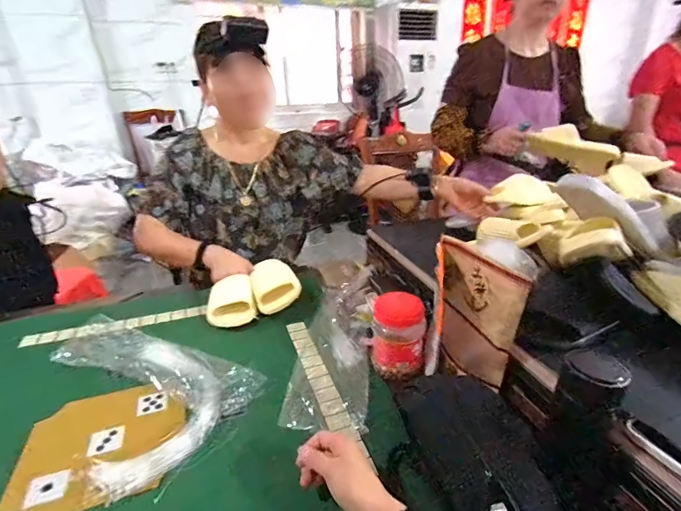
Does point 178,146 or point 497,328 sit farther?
point 178,146

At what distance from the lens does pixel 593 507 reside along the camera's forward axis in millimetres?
452

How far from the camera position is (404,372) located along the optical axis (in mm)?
660

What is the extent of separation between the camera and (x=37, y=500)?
1.662 feet

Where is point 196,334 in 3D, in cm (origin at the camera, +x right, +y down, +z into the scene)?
(-29.7, 16.4, 81.9)

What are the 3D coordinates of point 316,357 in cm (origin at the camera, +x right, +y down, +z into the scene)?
(-4.5, 19.8, 75.2)

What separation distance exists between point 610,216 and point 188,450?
0.734 m

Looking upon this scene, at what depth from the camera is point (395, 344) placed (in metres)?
0.660

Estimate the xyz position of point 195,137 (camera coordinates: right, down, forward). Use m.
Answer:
(-0.387, -0.317, 1.057)

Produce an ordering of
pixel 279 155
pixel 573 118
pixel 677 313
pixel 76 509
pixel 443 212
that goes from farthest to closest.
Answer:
pixel 573 118 → pixel 279 155 → pixel 443 212 → pixel 677 313 → pixel 76 509

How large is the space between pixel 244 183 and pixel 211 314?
371 millimetres

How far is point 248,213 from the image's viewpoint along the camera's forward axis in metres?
1.059

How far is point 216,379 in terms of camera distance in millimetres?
651

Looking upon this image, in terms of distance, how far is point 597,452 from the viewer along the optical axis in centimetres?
46.1

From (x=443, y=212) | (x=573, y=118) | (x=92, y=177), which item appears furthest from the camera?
(x=92, y=177)

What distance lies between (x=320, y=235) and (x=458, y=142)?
1.859 metres

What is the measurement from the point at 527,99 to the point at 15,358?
1.394 metres

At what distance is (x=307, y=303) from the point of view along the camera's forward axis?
88.7 centimetres

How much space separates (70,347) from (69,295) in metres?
0.880

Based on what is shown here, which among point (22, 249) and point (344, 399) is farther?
point (22, 249)

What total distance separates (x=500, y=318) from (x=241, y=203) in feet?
2.399

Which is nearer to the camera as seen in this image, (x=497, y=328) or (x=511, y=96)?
(x=497, y=328)

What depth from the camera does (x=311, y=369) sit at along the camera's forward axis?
2.378 feet
